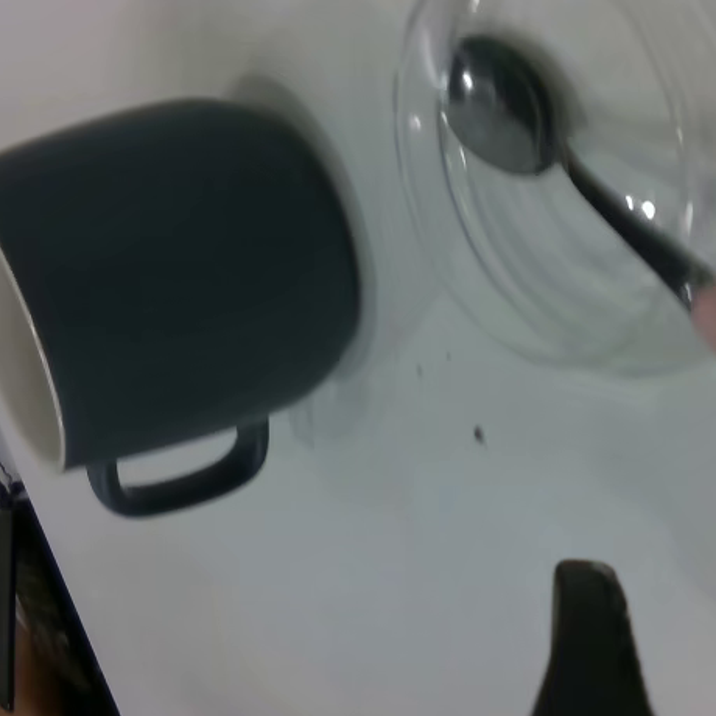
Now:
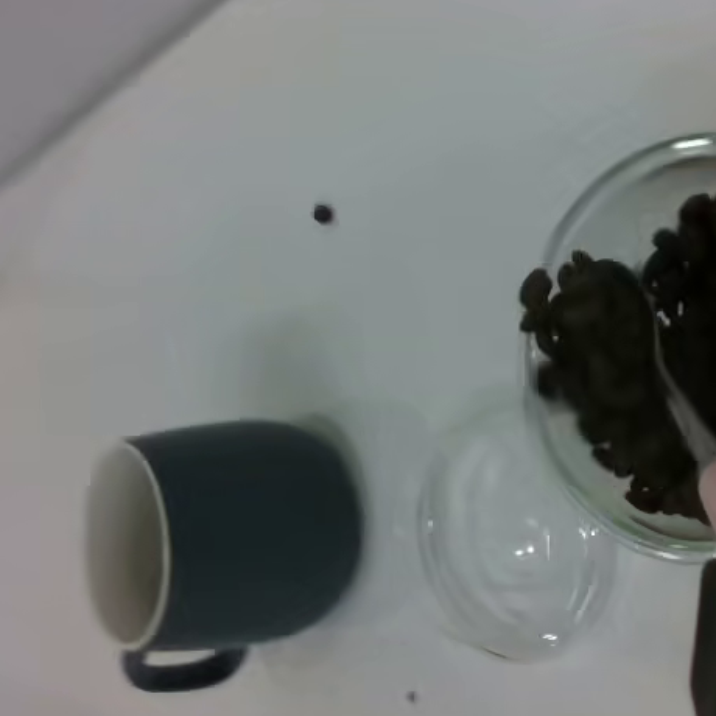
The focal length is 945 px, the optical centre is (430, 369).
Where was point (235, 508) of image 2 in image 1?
[130, 228]
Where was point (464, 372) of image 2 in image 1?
out of view
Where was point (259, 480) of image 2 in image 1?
[161, 181]
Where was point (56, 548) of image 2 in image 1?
hidden
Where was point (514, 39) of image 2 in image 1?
out of view
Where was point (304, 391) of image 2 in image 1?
[226, 56]
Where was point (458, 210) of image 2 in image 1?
out of view
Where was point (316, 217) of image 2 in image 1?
out of view
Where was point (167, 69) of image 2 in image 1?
out of view
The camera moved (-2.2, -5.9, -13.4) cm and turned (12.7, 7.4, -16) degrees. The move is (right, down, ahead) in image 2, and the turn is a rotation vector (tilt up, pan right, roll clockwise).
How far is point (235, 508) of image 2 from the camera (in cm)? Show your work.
Match in image 1: (130, 228)
Lens distortion: small
Corrected for the turn = (130, 228) rotated by (-12.7, -7.4, 16) degrees = (21, 338)
Shift in x = 21 − 235 = -214 px
Pixels from centre = 21 − 430 = -409 px
Depth = (focal length × move right − pixels from centre × move ahead) ÷ shift = (945 × (-2.2) − (-409) × (-13.4)) ÷ (-214) = (-2079 − 5480.6) ÷ (-214) = -7559.6 ÷ (-214) = 35.3 cm
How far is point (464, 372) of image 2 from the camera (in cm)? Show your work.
Match in image 1: out of view, so can't triangulate
Estimated depth ≈ 35.1 cm
